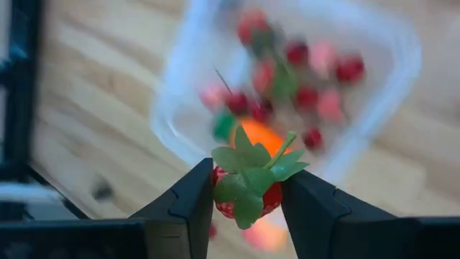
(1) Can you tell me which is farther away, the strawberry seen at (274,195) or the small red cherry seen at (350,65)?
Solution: the small red cherry
